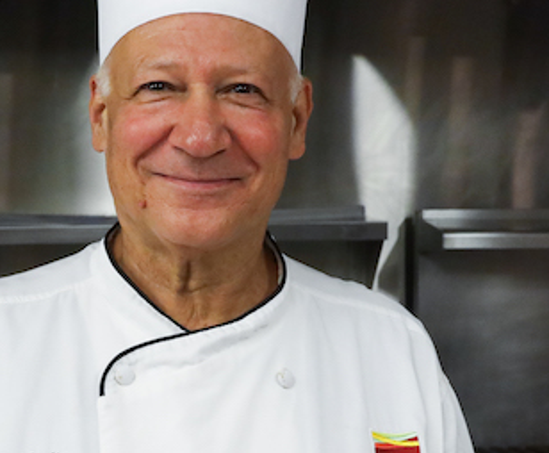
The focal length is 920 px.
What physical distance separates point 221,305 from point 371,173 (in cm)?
134

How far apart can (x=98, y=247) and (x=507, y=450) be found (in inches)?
62.3

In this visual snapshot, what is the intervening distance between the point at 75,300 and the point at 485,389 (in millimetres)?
1553

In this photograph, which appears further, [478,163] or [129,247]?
[478,163]

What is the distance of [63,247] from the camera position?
7.54 ft

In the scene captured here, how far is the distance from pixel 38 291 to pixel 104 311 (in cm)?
10

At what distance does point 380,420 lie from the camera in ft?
4.00

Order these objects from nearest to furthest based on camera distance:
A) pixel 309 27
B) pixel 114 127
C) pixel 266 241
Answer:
pixel 114 127, pixel 266 241, pixel 309 27

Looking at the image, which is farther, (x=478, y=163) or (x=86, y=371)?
(x=478, y=163)

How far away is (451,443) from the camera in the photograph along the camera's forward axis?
126cm

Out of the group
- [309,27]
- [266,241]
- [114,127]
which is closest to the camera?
[114,127]

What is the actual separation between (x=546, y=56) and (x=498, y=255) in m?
0.52

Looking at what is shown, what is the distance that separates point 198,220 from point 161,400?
0.22 metres

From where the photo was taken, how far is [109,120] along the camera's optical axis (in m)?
1.14

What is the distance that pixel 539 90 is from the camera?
2528 millimetres

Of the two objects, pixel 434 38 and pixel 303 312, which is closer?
pixel 303 312

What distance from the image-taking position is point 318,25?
8.09 feet

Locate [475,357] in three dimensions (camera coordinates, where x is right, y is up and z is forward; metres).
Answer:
(0.53, -0.35, 2.47)

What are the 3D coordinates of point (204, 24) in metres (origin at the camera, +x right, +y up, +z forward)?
(-0.09, 0.24, 1.13)

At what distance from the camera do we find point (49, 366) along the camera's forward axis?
3.72ft

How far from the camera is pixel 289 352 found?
3.92 ft

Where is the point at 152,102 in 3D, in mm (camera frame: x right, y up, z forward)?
(-142, 141, 1085)

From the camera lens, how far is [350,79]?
2.47 metres
